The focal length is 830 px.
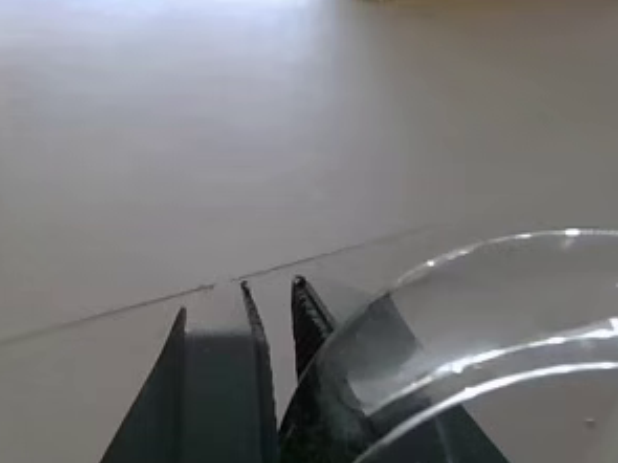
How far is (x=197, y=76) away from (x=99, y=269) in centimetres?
13.8

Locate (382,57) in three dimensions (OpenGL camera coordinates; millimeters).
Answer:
(30, 73, -353)

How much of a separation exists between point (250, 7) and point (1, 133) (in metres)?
0.152

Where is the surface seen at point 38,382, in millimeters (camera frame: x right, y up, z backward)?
(-62, -35, -184)

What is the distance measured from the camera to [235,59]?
13.82 inches

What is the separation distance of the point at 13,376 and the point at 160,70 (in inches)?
7.31

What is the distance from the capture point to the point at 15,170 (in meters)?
0.270

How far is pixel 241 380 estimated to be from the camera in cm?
7.3

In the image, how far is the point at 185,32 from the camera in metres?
0.373

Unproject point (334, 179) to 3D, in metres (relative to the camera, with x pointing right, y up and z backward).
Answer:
(0.008, 0.017, -0.271)

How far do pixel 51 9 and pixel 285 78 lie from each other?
0.465 ft

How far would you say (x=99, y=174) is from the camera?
10.57 inches

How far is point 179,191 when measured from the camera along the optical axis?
26.2 centimetres

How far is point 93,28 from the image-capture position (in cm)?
37.8

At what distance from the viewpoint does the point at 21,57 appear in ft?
1.154

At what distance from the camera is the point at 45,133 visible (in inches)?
11.56
